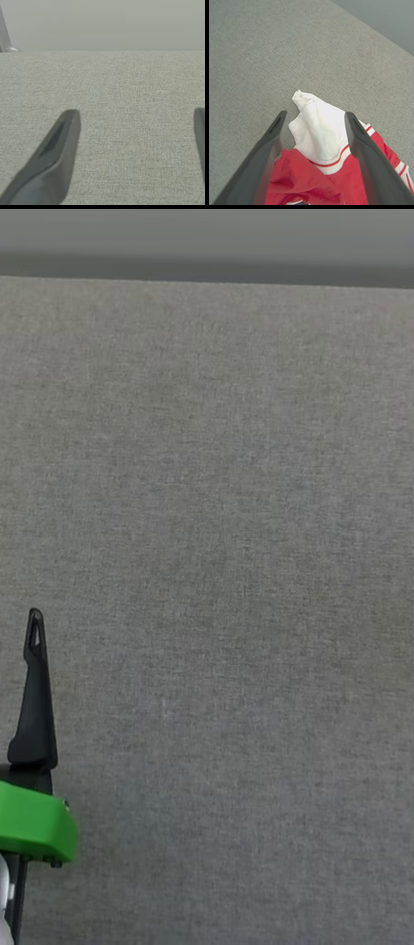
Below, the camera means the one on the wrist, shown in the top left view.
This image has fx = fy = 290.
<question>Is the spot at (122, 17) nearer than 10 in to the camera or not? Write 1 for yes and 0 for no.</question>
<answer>0</answer>
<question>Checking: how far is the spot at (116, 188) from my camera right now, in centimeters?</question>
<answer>Roughly 21.1 cm from the viewpoint.</answer>
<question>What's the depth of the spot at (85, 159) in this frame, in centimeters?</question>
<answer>Close to 23.6 cm.</answer>
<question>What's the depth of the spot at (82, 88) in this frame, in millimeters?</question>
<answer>Somewhere near 321 mm.</answer>
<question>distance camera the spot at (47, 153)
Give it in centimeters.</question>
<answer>Somewhere near 8.3 cm.</answer>
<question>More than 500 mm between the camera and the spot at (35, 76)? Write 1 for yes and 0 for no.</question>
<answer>0</answer>
